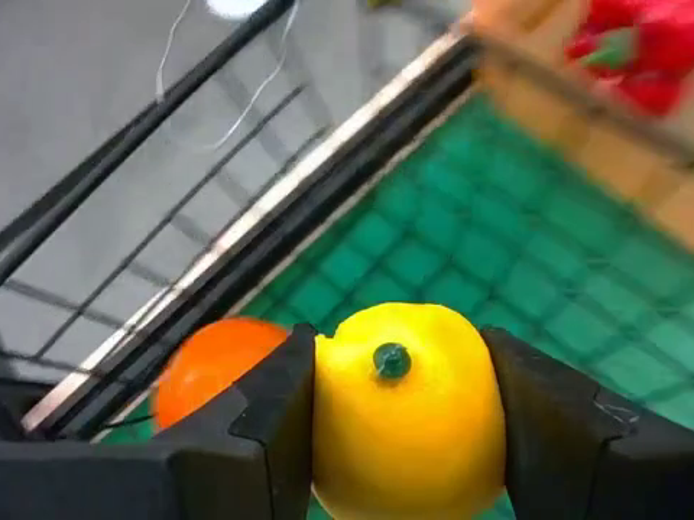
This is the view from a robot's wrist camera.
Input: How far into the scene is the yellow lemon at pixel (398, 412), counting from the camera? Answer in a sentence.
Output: From where the picture was taken, the yellow lemon at pixel (398, 412) is about 80 mm away.
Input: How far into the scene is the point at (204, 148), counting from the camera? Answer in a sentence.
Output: From where the picture was taken, the point at (204, 148) is about 1388 mm away.
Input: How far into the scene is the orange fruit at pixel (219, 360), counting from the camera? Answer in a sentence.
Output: From where the picture was taken, the orange fruit at pixel (219, 360) is about 183 mm away.
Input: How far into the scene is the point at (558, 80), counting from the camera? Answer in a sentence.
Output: From where the picture was taken, the point at (558, 80) is about 206 mm away.
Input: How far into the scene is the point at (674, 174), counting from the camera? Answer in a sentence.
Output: From where the picture was taken, the point at (674, 174) is about 193 mm away.
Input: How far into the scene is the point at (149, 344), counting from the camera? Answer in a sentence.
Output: From where the picture was taken, the point at (149, 344) is about 257 mm away.
